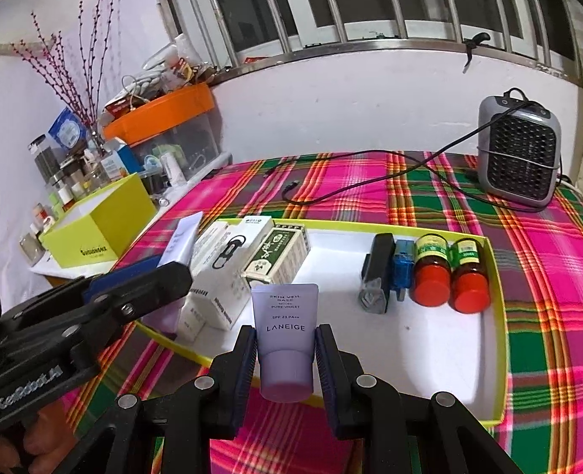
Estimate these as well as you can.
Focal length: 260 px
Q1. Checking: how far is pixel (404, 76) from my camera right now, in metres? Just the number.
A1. 0.478

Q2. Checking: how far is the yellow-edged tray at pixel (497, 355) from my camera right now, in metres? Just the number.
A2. 0.110

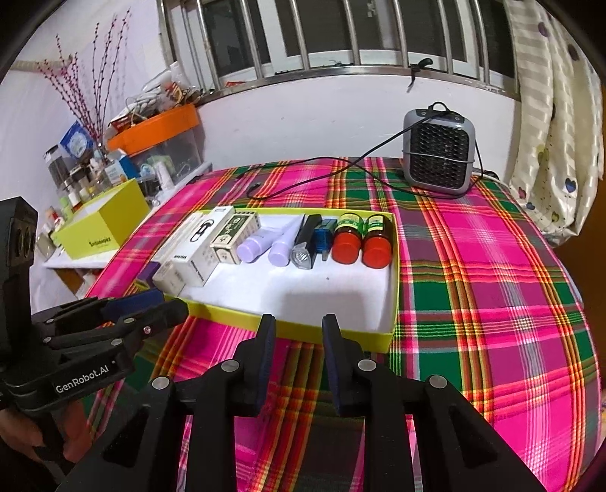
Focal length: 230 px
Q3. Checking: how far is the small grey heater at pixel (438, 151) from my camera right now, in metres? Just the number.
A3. 0.280

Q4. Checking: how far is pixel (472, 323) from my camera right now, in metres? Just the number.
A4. 0.163

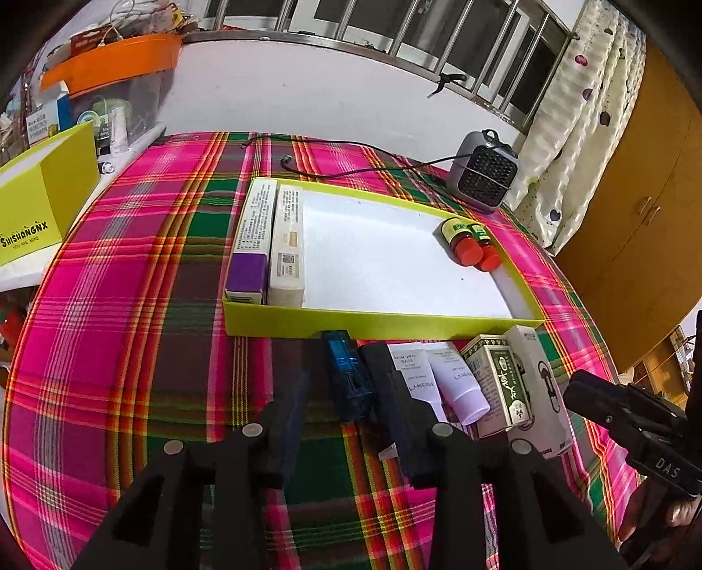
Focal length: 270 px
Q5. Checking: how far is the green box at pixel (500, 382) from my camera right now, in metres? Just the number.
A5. 0.155

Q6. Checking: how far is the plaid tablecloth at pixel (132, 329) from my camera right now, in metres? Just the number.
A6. 0.138

